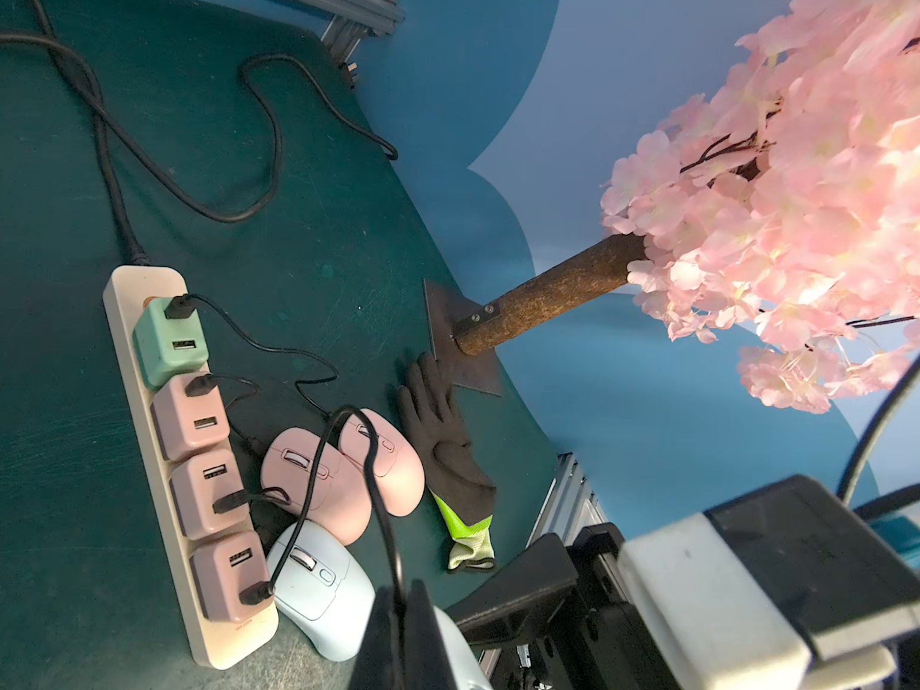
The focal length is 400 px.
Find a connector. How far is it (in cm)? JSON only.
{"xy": [169, 338], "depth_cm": 22.5}
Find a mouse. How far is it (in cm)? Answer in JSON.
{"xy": [325, 591], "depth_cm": 28.3}
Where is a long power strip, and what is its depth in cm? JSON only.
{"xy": [221, 644], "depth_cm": 23.6}
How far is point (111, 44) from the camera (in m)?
0.339
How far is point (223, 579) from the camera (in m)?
0.209
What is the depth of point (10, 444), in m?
0.223
